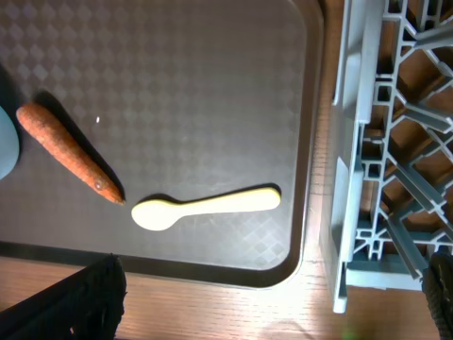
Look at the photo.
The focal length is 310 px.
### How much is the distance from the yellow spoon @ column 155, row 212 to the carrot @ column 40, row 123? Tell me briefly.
Looks like 13.5 centimeters.

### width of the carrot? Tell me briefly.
2.3 centimeters, roughly.

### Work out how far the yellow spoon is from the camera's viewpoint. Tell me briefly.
Roughly 32.0 centimeters from the viewpoint.

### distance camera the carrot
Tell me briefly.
28.3 centimeters or so.

